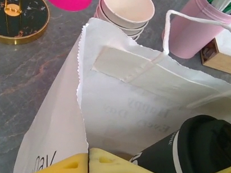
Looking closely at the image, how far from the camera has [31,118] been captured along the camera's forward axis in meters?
0.382

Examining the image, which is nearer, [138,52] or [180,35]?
[138,52]

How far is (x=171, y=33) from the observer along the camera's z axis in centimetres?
57.5

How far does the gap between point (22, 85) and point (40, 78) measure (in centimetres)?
3.7

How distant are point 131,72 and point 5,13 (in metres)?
0.367

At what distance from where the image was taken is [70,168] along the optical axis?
0.242 ft

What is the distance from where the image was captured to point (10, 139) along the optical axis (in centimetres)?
35.4

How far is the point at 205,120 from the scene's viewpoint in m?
0.215

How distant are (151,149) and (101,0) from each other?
0.745 feet

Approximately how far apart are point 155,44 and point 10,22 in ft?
1.167

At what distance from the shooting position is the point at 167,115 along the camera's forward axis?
0.808 feet

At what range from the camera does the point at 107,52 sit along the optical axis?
186 mm

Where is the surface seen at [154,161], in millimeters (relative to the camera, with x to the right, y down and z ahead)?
(37, 72, 220)

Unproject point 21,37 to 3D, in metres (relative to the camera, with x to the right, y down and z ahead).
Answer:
(-0.191, -0.099, 0.425)

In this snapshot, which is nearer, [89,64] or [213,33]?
[89,64]

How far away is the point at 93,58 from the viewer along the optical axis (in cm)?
19.0
